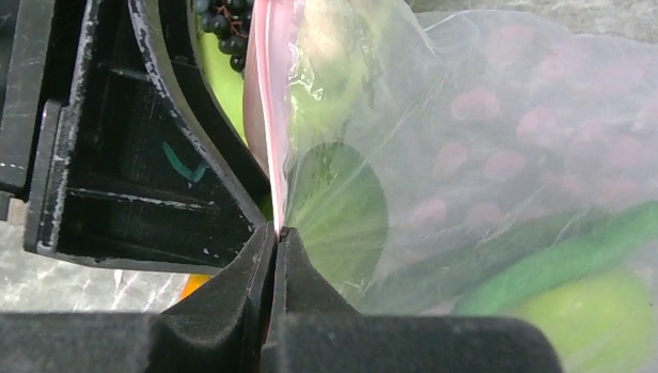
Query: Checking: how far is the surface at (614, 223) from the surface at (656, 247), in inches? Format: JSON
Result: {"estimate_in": 1.2}
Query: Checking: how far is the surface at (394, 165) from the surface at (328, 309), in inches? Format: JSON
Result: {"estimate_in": 12.2}
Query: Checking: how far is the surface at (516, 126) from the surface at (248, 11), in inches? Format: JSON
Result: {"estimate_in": 9.9}
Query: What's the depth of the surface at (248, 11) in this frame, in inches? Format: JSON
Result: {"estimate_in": 16.2}
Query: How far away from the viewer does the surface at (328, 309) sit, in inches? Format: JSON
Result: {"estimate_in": 3.2}
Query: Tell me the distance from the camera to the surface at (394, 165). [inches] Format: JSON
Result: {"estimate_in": 15.1}
